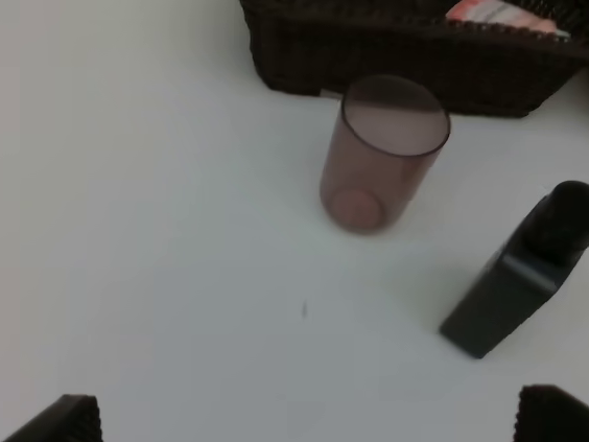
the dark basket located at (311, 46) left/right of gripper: Right
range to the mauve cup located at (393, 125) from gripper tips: 0.289 m
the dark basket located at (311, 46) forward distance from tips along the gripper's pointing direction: 0.373 m
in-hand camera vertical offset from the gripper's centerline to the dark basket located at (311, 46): Up 0.034 m
